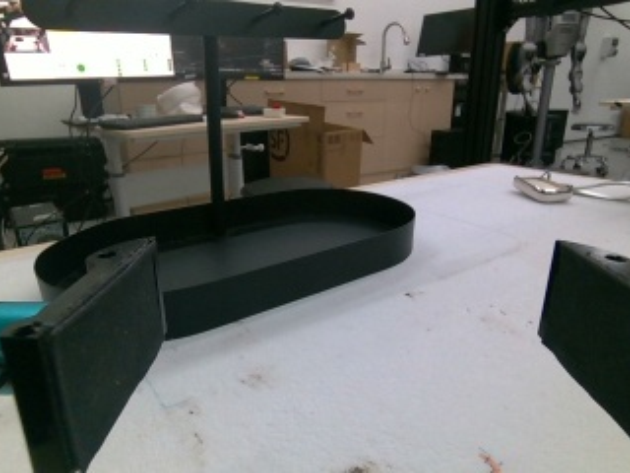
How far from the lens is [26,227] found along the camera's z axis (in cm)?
141.4

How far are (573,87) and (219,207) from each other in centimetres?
384.6

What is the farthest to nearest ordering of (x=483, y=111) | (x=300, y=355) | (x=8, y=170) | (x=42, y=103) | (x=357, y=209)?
(x=42, y=103) → (x=8, y=170) → (x=483, y=111) → (x=357, y=209) → (x=300, y=355)

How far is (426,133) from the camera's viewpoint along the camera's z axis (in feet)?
11.192

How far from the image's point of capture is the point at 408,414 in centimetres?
18.3

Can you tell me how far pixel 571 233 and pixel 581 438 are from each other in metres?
0.282

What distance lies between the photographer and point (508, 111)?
358.5cm

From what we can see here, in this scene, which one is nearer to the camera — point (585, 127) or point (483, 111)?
point (483, 111)

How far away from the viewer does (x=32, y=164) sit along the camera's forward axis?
2.236 m

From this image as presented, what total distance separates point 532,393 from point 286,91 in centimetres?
264.5

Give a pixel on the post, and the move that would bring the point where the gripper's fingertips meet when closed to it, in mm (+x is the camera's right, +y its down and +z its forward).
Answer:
(215, 127), offset (-91, -97, 238)

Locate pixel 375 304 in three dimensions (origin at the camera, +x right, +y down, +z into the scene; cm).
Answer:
(3.8, 4.4, 27.5)

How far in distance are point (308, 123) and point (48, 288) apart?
211.0 centimetres

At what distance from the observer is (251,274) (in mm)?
250

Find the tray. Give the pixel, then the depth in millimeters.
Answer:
(306,267), 275 millimeters

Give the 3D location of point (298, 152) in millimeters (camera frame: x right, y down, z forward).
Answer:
(-93, -461, 2350)

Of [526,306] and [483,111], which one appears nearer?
[526,306]

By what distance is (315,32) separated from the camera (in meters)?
0.367

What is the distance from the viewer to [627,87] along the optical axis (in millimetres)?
3777
